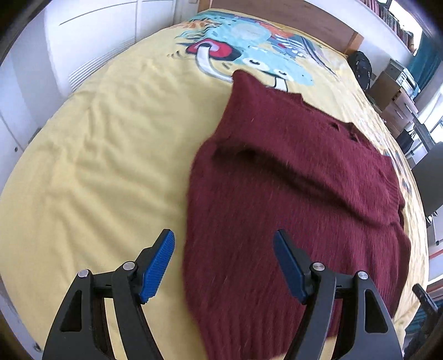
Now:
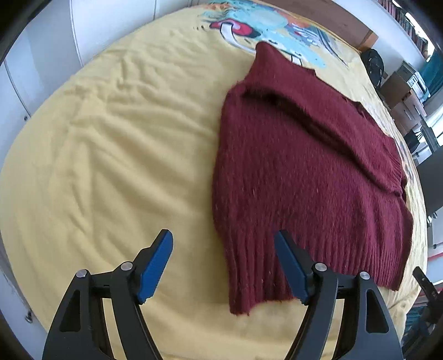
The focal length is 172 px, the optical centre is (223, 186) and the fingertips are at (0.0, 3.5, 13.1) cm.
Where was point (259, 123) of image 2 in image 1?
[233, 194]
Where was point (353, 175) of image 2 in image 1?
[343, 226]
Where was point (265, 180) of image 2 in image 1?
[238, 264]
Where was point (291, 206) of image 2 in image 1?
[268, 284]
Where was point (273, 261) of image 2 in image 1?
[249, 334]
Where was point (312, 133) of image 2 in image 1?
[297, 188]
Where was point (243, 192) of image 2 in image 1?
[213, 284]
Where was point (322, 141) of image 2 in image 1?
[309, 195]
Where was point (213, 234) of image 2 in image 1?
[188, 318]
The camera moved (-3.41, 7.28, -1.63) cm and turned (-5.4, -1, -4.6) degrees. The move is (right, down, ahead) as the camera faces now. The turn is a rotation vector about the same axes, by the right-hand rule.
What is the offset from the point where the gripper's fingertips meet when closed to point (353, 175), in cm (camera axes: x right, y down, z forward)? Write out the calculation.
In image 1: (343, 226)
Lens distortion: too large to triangulate
Estimated depth ~ 22.0 cm
Right of the camera ~ 21.2 cm
Down from the camera ~ -1.8 cm
Offset = (right, down, depth) - fingertips = (21.2, -1.8, 22.0) - (0.0, 3.5, 13.1) = (21.2, -5.3, 8.9) cm
Would the fingertips close on that exact spot? no
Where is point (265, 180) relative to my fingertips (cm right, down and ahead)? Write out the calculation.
In image 1: (238, 264)
Lens distortion: too large to triangulate
Estimated depth ~ 18.5 cm
Right of the camera ~ 4.7 cm
Down from the camera ~ -0.7 cm
Offset = (right, down, depth) - fingertips = (4.7, -0.7, 18.5) - (0.0, 3.5, 13.1) = (4.7, -4.2, 5.4) cm
Would the fingertips close on that exact spot? no
